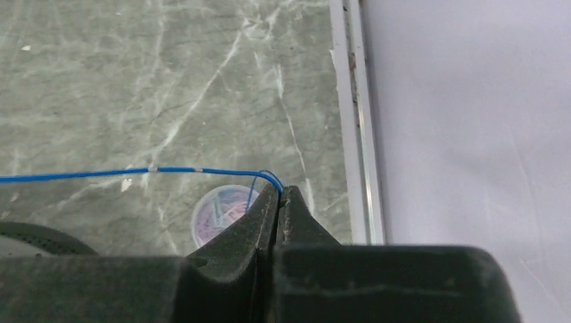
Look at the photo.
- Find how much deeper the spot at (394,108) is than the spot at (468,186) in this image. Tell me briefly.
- The gap is 9.3cm.
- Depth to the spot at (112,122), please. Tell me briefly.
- The depth is 31.2cm.
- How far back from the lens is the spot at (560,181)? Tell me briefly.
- The depth is 21.6cm.
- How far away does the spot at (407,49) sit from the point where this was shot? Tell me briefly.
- Somewhere near 35.2cm.
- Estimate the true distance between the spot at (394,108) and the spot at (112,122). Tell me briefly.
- Close to 26.4cm.
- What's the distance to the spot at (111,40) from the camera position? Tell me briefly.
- About 31.6cm from the camera.
